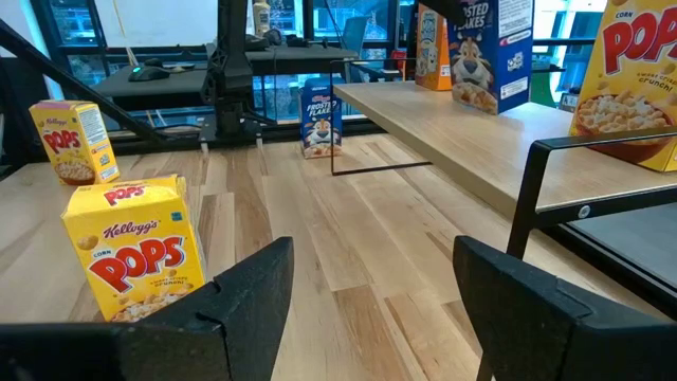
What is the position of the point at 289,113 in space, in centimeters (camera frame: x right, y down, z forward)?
(-16.6, -22.7, 101.3)

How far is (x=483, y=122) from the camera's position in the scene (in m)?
0.32

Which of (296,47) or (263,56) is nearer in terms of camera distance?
(263,56)

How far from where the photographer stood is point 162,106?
0.98 metres

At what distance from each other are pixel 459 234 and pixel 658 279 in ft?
0.62

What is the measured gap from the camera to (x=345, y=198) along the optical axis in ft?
1.65

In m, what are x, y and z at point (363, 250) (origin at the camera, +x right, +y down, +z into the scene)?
(0.020, 0.067, 0.388)

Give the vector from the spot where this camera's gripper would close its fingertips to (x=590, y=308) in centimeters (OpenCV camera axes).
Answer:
(3.3, 0.3, -4.8)

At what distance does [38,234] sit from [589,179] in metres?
0.56

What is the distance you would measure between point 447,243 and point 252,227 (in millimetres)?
239

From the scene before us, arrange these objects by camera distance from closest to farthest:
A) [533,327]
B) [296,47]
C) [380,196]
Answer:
[533,327] < [380,196] < [296,47]

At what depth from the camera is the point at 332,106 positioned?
0.60m

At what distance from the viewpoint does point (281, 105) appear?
108.1 centimetres

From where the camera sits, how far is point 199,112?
0.99 meters

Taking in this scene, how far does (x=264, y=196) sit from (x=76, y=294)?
0.25 metres

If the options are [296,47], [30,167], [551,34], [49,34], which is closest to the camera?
[30,167]

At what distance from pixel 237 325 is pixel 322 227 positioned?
36.8 centimetres

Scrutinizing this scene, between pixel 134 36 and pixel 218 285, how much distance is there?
12.051 feet

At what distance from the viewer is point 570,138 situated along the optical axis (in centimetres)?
16.0

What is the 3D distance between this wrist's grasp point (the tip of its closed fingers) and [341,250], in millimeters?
284

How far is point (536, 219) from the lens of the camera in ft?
0.55

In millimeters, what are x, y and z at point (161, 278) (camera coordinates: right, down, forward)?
(-140, 67, 258)

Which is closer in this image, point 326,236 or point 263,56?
point 326,236

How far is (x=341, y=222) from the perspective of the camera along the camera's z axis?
44.1cm

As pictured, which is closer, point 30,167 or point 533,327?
point 533,327

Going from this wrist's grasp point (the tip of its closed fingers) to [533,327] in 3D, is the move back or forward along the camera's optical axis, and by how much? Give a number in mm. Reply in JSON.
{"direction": "back", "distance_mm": 42}

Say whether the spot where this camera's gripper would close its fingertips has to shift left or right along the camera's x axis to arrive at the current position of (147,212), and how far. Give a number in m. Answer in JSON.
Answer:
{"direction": "left", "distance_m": 0.146}
